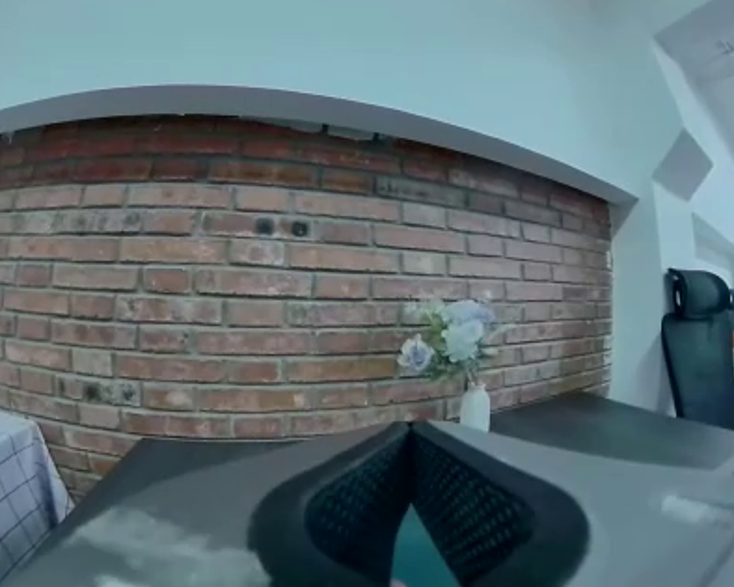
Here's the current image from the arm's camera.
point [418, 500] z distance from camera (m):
0.10
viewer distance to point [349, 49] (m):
0.43
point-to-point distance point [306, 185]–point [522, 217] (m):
0.57
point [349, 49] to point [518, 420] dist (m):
0.90
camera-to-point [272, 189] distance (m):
0.54
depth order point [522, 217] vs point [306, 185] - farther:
point [522, 217]
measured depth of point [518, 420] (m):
0.60
